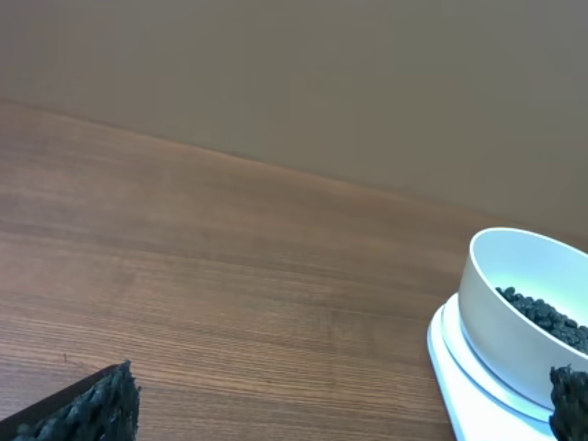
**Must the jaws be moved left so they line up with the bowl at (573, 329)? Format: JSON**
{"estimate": false}

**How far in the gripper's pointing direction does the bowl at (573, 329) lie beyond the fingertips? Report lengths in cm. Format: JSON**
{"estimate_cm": 22.4}

